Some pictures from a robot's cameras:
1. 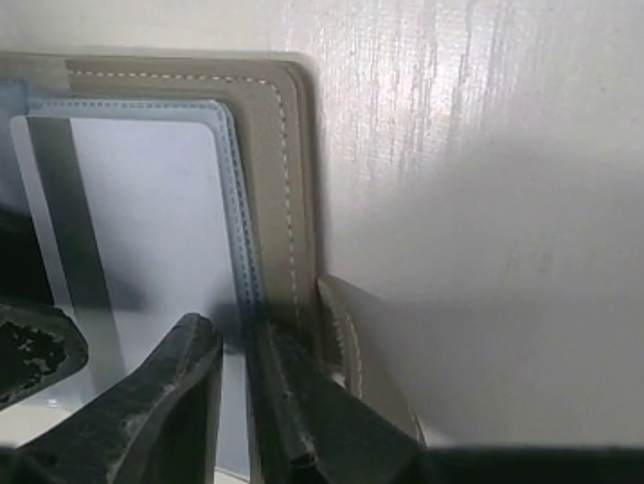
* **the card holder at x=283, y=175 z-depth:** 5 inches
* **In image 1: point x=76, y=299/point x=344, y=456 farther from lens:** point x=76, y=299
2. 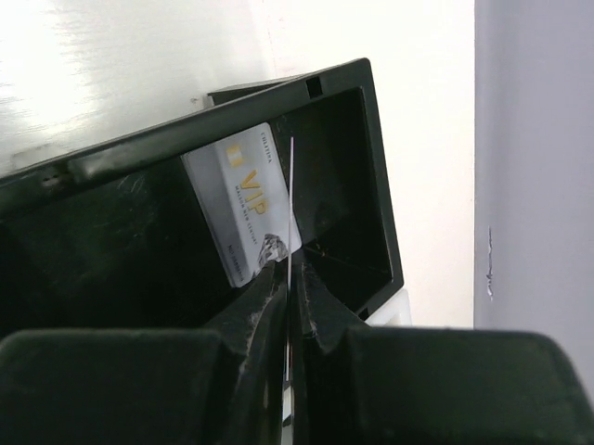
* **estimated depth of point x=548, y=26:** 13 inches
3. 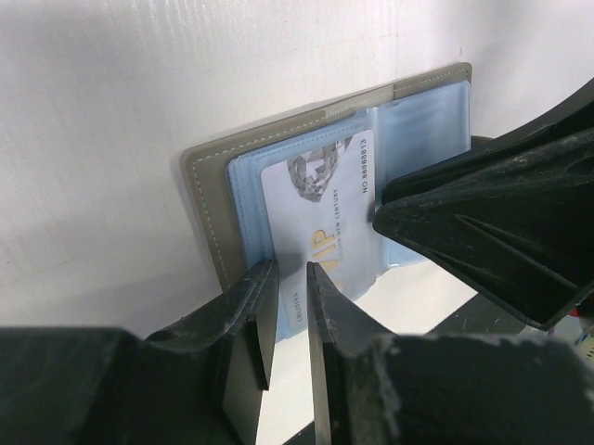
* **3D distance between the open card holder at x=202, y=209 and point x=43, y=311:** 2 inches
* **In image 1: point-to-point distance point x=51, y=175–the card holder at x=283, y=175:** 2 inches
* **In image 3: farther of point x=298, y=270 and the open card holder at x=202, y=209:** point x=298, y=270
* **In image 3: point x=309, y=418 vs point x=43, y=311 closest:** point x=43, y=311
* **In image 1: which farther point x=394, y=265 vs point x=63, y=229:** point x=63, y=229
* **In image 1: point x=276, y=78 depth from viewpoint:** 5 inches
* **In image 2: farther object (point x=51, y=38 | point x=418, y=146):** point x=418, y=146
